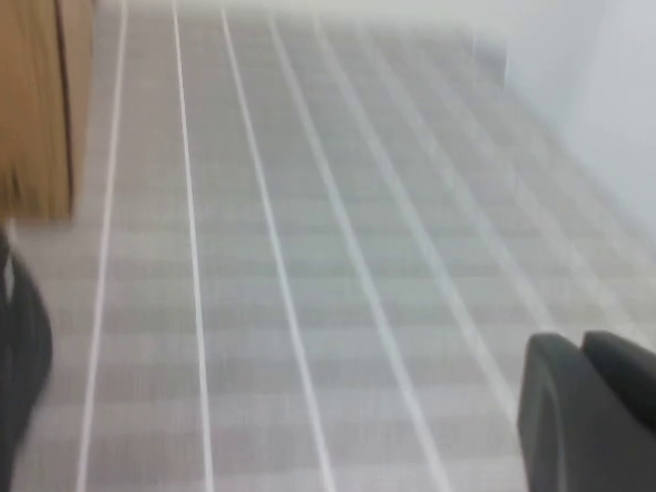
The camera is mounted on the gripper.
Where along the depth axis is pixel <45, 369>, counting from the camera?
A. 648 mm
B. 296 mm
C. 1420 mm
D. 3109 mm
B
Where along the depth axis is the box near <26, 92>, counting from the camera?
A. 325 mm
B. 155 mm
A
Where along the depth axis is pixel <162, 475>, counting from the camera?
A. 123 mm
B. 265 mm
B
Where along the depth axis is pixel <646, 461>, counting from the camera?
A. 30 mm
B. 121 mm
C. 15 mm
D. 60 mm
D
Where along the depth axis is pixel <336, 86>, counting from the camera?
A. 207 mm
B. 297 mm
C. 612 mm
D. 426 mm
C
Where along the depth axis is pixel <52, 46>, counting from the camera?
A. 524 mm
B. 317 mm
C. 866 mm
B
